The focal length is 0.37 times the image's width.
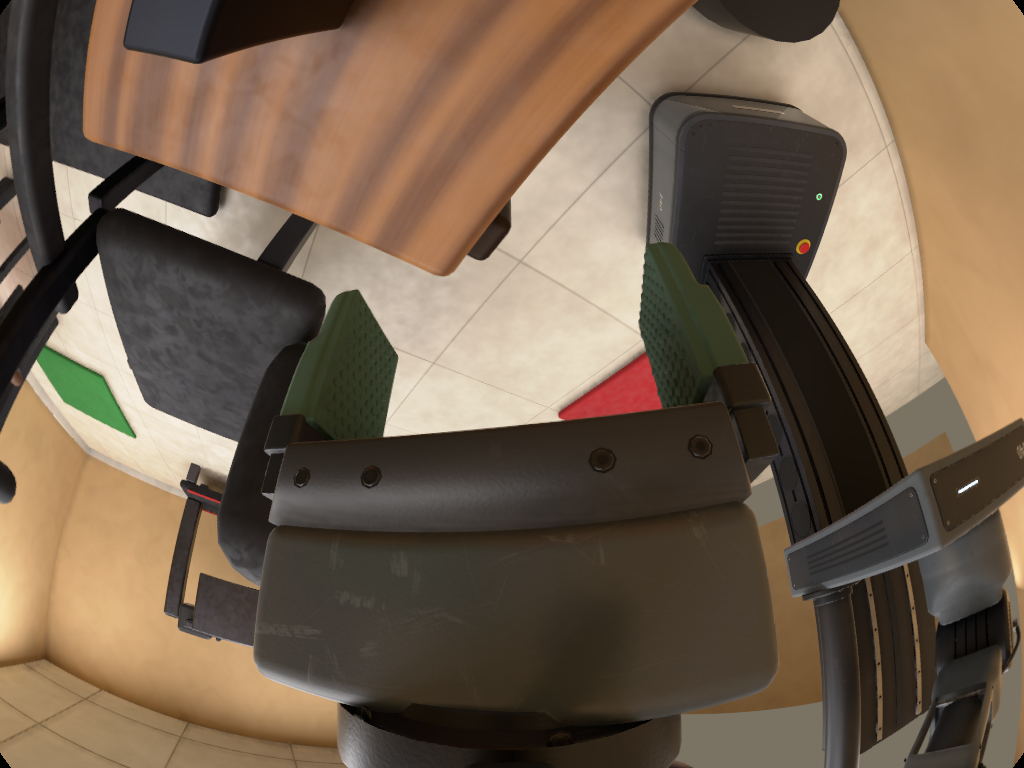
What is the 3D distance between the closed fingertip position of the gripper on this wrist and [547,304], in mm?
1176

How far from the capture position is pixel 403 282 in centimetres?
117.9

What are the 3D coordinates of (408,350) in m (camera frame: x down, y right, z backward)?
(-0.132, -0.407, -1.454)

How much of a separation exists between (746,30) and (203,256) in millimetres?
1142

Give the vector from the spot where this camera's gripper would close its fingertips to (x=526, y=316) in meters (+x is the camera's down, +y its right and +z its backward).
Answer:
(-0.209, 0.053, -1.189)

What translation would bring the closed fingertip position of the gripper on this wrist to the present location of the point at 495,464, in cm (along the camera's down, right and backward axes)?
(4.2, -0.1, 6.3)

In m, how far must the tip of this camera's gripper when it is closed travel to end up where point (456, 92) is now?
0.156

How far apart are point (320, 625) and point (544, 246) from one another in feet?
3.711

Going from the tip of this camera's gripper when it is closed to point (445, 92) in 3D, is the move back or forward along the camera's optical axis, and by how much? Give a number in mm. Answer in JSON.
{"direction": "forward", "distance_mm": 49}

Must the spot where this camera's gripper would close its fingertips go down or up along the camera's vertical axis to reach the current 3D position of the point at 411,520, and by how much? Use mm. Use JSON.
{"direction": "down", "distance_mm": 51}

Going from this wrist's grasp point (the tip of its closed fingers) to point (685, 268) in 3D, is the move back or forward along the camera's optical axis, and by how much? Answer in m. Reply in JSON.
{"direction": "back", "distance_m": 0.031}

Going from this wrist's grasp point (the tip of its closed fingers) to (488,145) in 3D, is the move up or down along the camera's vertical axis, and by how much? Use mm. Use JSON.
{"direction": "up", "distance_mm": 123}

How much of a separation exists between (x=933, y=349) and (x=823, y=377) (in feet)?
6.530

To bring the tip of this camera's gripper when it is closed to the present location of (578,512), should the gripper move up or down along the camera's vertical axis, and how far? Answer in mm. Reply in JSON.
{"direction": "down", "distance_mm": 48}

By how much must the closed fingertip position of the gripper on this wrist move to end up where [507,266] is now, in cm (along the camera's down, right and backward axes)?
(-33.7, -1.2, -101.2)

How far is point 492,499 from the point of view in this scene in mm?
62

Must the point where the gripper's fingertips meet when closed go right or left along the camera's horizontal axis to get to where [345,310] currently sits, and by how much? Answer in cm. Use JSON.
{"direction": "left", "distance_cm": 5.1}

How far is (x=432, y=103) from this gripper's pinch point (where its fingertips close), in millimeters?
158

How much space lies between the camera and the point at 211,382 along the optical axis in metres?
0.738

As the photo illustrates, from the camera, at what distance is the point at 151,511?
3056 millimetres
